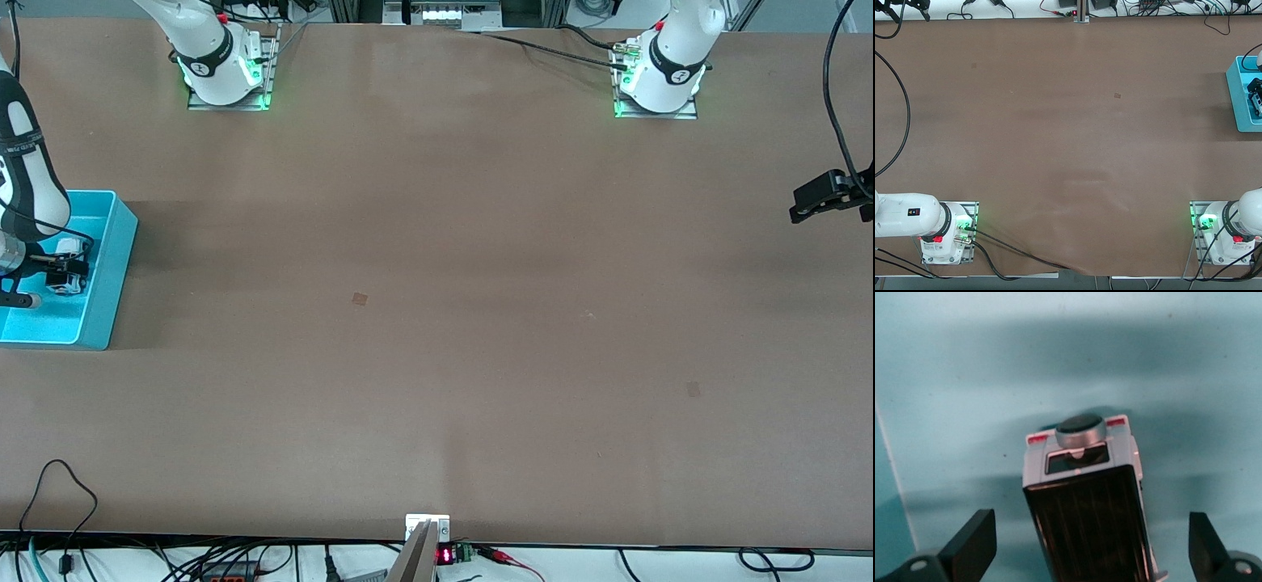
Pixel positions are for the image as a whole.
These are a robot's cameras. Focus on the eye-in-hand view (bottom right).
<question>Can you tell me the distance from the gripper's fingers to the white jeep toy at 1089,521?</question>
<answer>3.5 centimeters</answer>
